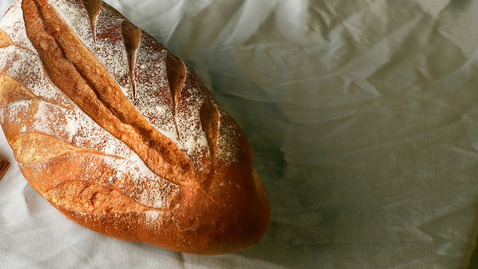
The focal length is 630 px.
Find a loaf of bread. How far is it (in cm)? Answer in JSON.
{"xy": [121, 129], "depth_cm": 51.4}
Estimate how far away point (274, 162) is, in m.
0.604
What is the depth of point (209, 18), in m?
0.773
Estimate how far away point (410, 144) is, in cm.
62.5
